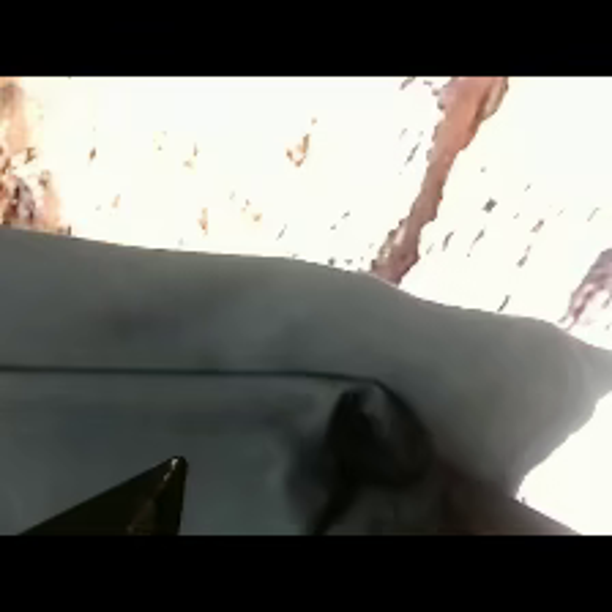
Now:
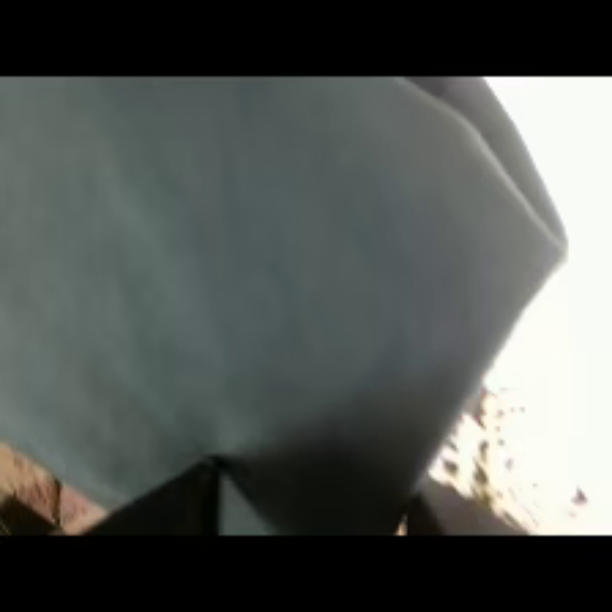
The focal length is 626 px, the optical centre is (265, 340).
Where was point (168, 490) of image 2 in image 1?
on the gripper
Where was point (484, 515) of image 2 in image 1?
on the gripper
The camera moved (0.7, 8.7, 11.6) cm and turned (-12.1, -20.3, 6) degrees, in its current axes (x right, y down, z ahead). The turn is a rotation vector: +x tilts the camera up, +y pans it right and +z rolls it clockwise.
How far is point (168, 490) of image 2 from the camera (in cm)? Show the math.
Same point in image 1: it moves with the camera, so can't triangulate
Depth by eye: about 16.4 cm
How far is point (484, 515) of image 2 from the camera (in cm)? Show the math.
Same point in image 1: it moves with the camera, so can't triangulate
Depth by eye: about 14.8 cm
